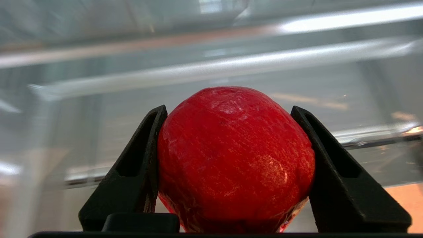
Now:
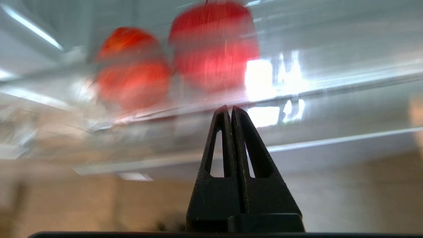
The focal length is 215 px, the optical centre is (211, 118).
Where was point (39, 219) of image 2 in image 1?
out of view
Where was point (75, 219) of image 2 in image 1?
out of view
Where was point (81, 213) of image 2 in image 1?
out of view
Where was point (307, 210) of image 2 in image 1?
out of view
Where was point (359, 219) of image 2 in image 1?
out of view
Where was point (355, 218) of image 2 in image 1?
out of view
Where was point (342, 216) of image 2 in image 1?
out of view
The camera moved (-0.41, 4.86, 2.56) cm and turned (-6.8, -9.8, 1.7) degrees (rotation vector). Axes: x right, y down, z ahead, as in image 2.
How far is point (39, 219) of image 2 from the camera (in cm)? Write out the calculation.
Match in image 1: out of view, so can't triangulate
Estimated depth ≈ 130.6 cm
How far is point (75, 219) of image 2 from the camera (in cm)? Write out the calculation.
Match in image 1: out of view, so can't triangulate
Estimated depth ≈ 124.5 cm
